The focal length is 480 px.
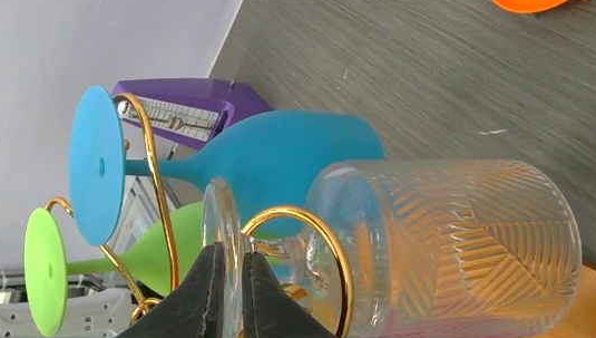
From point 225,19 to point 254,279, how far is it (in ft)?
2.398

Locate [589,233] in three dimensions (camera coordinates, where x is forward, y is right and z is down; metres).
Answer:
(0.394, 0.224, 0.051)

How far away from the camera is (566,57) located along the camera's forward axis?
1.375 ft

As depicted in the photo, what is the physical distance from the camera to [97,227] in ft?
0.719

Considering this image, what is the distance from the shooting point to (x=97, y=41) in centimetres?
70.7

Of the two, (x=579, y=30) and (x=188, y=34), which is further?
(x=188, y=34)

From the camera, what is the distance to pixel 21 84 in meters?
0.677

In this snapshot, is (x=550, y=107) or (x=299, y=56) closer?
(x=550, y=107)

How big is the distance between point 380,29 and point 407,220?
1.405 ft

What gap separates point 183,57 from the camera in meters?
0.809

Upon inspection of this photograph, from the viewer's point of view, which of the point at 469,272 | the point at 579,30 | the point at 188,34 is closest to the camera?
the point at 469,272

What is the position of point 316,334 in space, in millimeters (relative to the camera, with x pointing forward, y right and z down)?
(83, 3, 29)

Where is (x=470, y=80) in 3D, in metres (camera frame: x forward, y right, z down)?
(0.473, 0.158, -0.081)

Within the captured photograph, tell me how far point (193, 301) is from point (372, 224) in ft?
0.254

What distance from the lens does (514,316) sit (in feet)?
0.546

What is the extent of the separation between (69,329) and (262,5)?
0.496 meters

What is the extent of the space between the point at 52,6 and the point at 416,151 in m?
0.519

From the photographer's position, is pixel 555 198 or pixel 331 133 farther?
pixel 331 133

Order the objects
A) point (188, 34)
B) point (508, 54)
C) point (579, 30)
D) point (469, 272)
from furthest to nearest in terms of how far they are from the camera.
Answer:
point (188, 34)
point (508, 54)
point (579, 30)
point (469, 272)

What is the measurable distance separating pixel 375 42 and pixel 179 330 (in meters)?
0.511

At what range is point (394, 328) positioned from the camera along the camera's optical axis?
0.500 feet

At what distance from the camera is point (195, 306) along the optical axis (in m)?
0.090

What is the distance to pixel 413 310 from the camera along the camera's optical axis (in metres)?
0.154
